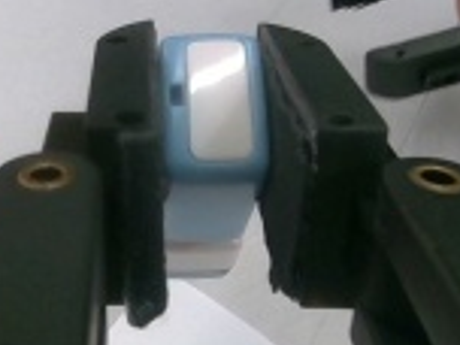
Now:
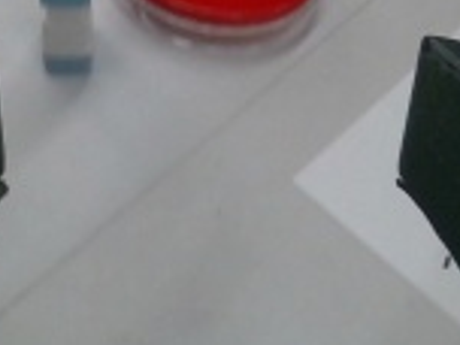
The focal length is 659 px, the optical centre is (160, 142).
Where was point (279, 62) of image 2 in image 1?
out of view
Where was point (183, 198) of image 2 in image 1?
out of view
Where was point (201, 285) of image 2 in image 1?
out of view
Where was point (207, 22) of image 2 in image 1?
out of view
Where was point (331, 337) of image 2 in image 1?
out of view
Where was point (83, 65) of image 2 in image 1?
out of view
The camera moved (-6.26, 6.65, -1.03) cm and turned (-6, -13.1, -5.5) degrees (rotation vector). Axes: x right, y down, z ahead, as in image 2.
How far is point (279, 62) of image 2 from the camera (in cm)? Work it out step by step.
In image 1: out of view, so can't triangulate
Estimated depth ≈ 23.0 cm
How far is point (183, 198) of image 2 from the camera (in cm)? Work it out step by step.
In image 1: out of view, so can't triangulate
Estimated depth ≈ 19.4 cm
